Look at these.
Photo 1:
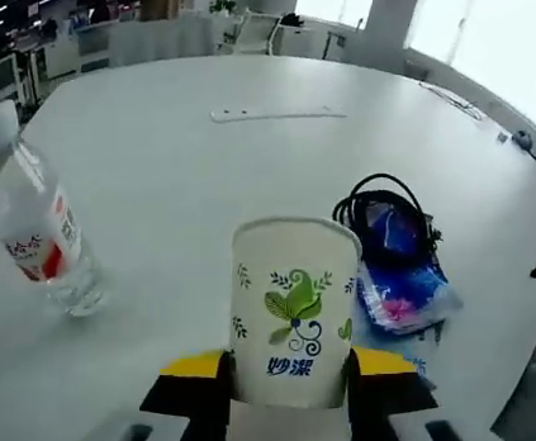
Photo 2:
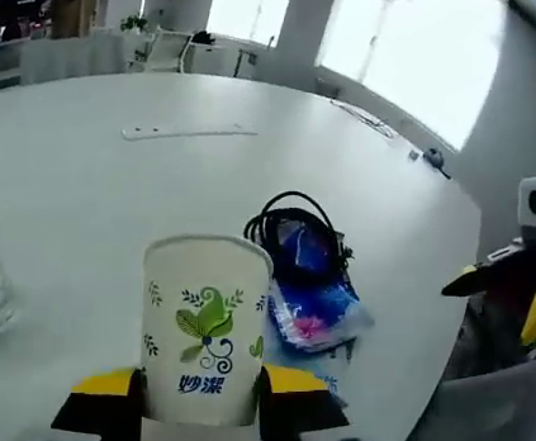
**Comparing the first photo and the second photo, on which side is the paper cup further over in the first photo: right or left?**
right

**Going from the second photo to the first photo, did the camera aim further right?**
no

